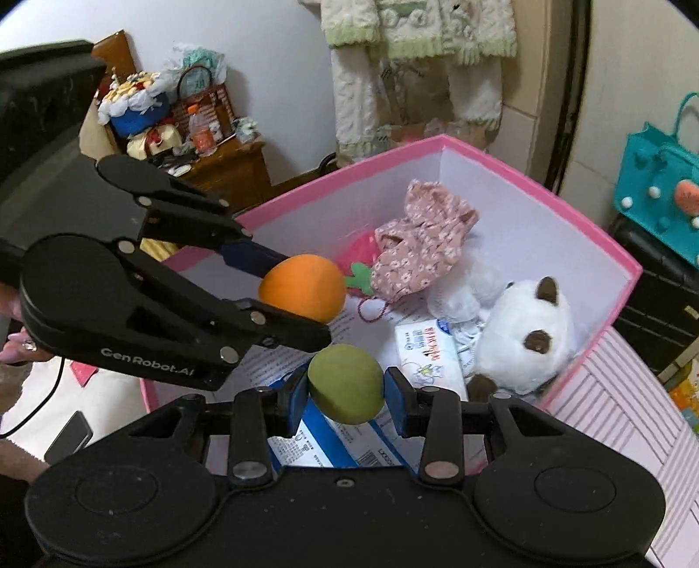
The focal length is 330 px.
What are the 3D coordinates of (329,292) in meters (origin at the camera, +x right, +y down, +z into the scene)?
(-0.008, -0.005, 0.159)

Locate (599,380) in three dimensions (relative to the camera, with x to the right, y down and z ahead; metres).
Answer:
(0.217, 0.066, 0.210)

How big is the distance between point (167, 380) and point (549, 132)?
1.188 meters

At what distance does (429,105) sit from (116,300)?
126.8 centimetres

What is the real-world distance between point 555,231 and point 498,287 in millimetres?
62

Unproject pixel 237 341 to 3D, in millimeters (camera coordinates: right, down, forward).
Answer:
(-41, 14, 117)

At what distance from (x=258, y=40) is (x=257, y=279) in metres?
1.173

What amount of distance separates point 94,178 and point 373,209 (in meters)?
0.211

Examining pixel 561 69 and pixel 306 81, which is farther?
pixel 306 81

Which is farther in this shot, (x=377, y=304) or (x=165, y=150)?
(x=165, y=150)

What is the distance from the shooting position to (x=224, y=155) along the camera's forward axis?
831mm

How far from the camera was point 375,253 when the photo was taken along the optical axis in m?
0.263

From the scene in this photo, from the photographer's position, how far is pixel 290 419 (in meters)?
0.107

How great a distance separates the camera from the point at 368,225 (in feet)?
0.904

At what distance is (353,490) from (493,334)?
177mm

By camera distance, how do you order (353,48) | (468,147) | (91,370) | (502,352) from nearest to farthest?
(502,352) → (468,147) → (91,370) → (353,48)

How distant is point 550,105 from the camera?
0.731 meters

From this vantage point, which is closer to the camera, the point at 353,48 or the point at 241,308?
the point at 241,308

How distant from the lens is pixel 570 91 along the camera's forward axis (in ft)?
1.386

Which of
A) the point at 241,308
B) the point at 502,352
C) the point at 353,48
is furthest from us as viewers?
the point at 353,48

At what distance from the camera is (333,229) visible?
25.5 cm

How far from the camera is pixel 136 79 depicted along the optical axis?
665mm

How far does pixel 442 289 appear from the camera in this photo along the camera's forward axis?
0.721 ft
